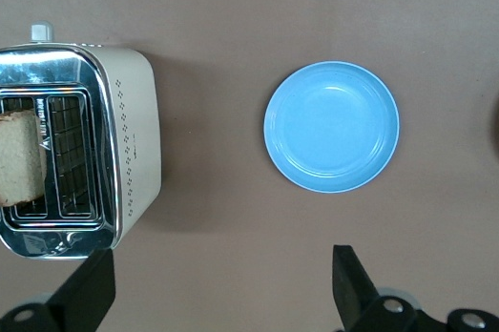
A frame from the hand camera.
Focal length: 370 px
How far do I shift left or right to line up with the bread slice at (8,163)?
left 24.4cm

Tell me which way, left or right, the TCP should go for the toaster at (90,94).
left

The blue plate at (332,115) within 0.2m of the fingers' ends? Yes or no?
no

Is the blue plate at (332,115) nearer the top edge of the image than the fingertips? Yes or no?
yes

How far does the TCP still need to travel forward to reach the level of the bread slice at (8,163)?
22.1cm

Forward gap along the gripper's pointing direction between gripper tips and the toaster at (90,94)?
23.7cm

